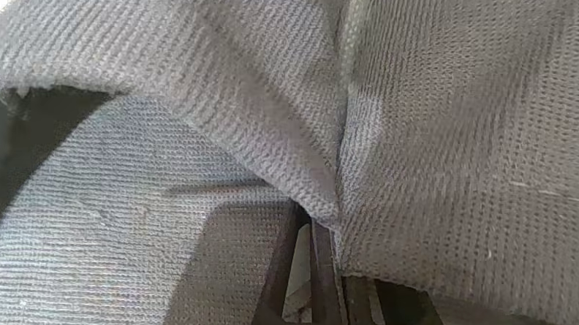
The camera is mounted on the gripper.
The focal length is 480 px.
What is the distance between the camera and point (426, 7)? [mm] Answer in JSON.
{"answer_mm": 145}
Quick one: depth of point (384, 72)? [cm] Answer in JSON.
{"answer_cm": 13.5}
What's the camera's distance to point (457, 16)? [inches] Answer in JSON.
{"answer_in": 5.5}
